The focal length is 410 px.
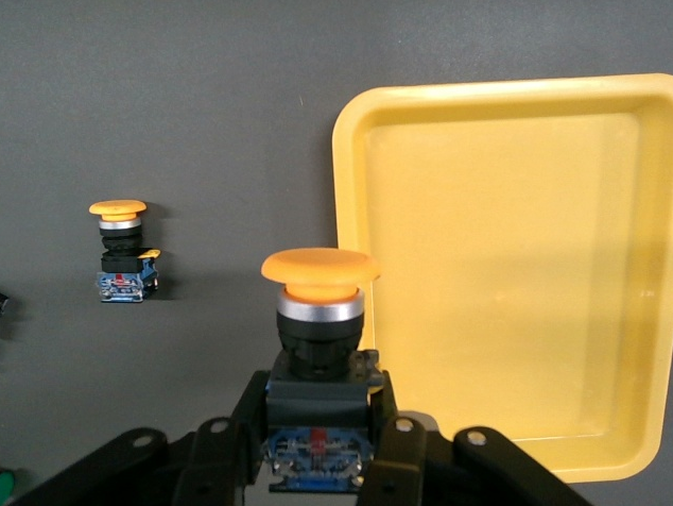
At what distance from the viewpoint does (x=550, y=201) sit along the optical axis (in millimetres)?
341

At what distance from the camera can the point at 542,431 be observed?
15.35 inches

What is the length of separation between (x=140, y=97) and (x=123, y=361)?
23.0cm

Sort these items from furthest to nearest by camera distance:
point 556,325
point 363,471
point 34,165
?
point 556,325
point 34,165
point 363,471

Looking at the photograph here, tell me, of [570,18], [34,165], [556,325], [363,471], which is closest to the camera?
[363,471]

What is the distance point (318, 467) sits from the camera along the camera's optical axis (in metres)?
0.13

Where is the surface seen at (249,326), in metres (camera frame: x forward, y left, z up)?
(0.366, 0.077, -0.066)

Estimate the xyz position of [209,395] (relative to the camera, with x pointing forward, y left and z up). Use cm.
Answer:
(38.2, 11.8, -13.3)

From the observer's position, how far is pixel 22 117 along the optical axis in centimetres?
32.1

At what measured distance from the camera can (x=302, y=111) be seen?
0.32 meters

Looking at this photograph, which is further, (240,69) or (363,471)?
(240,69)

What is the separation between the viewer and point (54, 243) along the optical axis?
0.35 meters

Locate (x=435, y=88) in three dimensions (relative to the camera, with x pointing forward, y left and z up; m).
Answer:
(0.298, -0.072, 0.119)

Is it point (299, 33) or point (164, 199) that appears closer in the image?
point (299, 33)

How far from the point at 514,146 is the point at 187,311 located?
310 mm

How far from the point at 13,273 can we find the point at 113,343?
0.10m

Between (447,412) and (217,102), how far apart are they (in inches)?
13.43

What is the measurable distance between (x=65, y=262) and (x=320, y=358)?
31.9cm

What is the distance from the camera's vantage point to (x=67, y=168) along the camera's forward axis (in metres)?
0.33

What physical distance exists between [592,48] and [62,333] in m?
0.50

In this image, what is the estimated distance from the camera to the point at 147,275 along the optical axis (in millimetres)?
333

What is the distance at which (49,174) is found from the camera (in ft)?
1.09

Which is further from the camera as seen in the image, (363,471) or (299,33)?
(299,33)
